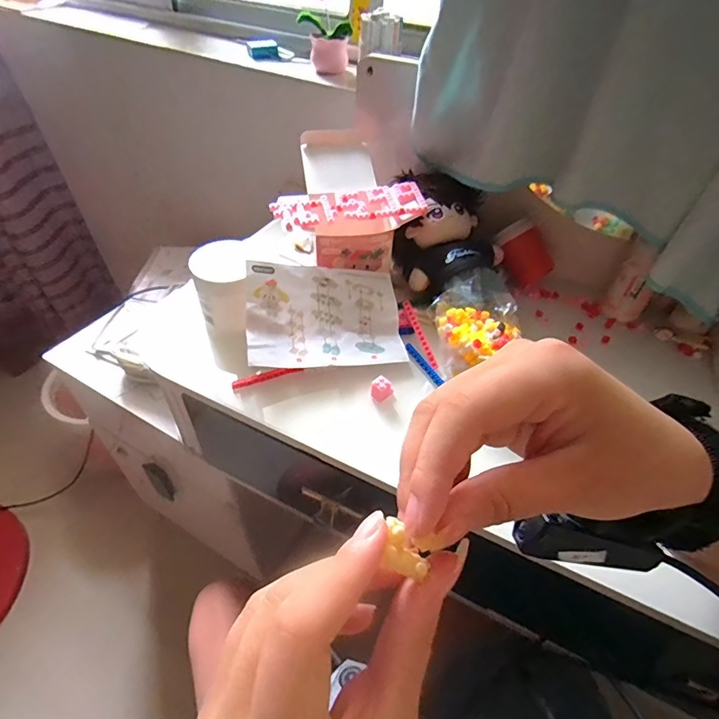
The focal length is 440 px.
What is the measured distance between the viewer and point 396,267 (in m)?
0.582

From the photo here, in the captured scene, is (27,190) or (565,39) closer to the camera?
(565,39)

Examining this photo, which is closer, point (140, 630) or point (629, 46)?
point (629, 46)

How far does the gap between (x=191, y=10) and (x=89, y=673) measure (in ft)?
4.057

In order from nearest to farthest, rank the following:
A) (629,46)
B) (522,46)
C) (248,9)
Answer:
1. (629,46)
2. (522,46)
3. (248,9)

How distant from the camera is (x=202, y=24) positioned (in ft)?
2.498

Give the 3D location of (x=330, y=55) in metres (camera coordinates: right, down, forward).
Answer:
(-0.041, -0.440, 0.636)

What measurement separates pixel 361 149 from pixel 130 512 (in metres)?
1.054

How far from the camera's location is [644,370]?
19.72 inches

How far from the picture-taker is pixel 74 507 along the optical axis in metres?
1.137

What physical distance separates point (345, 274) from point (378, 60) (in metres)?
0.271

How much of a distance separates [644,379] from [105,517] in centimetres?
122.0

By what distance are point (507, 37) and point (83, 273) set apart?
121.5 centimetres

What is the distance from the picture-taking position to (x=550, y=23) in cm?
40.9

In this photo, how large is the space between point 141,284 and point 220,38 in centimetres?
44.7

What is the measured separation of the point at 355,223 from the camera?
49.7 cm

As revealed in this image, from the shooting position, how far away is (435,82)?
19.24 inches

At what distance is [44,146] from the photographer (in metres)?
1.038

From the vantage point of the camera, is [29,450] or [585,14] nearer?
[585,14]

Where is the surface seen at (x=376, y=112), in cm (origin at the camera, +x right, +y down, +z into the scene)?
(2.3, -33.2, 59.1)

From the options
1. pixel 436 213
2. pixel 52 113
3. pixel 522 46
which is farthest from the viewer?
pixel 52 113

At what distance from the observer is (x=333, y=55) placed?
0.637 m

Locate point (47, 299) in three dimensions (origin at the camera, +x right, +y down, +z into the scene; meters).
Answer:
(-0.846, -0.163, 1.190)
